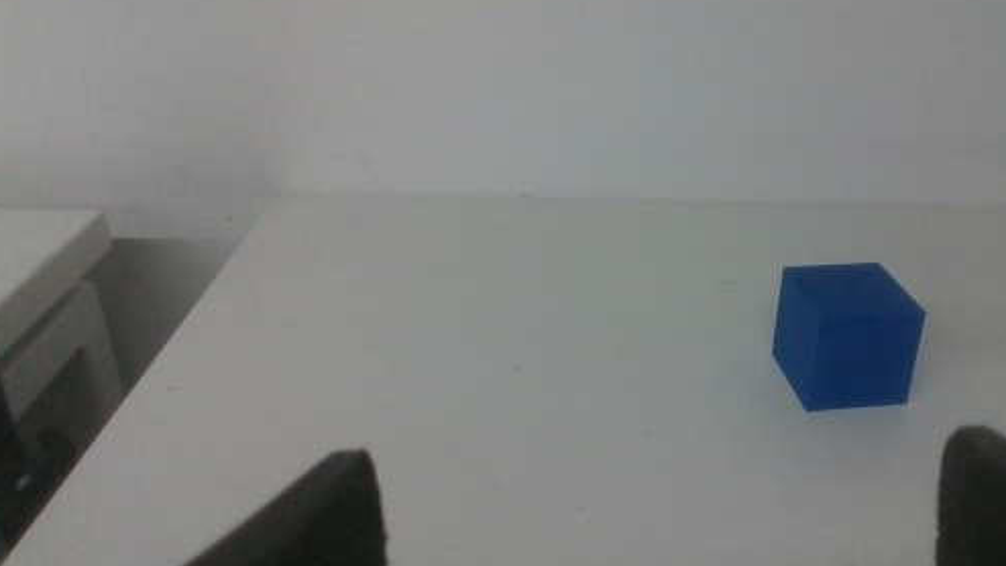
Input: Is the blue cube located at x=850, y=318 narrow enough for the fingers, given they open to 17 centimetres? (Y/N)
Output: Y
Input: answer left or right: which way must the blue cube located at x=850, y=318 move to be horizontally centred in the image?
Output: left
